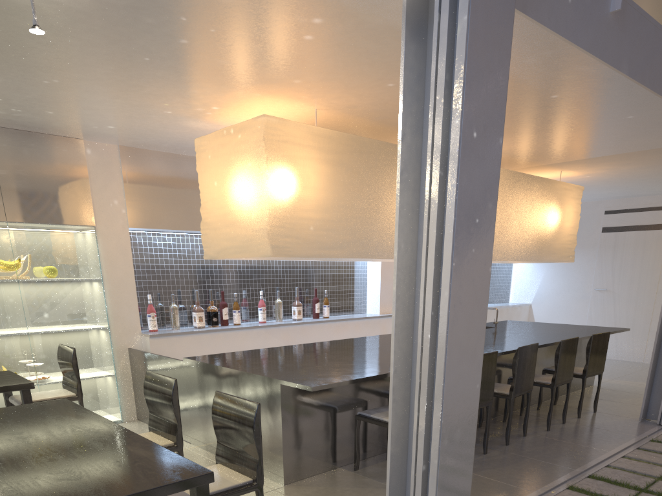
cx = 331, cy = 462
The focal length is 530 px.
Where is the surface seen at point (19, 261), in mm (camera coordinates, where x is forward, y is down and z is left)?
(2176, -821, 1274)

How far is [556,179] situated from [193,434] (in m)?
2.71

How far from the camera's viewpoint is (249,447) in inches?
50.5

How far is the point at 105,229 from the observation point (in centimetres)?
238

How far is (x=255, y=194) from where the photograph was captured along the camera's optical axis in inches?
70.3

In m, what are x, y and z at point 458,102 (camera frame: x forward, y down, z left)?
(1.00, -0.67, -0.24)

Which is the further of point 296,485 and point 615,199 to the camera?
point 615,199

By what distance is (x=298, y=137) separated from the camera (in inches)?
69.3

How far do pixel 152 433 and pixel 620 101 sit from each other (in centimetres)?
187

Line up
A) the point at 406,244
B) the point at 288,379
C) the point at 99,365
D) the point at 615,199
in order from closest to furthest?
the point at 406,244, the point at 288,379, the point at 99,365, the point at 615,199

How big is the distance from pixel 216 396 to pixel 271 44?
0.87m

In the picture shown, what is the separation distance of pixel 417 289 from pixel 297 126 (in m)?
0.91

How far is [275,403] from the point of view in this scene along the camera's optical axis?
1774mm

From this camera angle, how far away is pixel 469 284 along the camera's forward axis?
1.14 metres

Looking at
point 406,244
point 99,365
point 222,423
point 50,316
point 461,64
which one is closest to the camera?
point 461,64

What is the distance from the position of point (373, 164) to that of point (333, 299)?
5.02 ft

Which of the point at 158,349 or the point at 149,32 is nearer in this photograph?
the point at 149,32

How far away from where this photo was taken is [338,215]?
195cm

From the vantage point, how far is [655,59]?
1616 mm

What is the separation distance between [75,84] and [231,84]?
1.51ft

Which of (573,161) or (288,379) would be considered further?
(573,161)

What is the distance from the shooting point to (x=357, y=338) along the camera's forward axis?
277 cm

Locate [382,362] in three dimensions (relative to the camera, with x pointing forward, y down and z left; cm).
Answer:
(204, -38, -20)
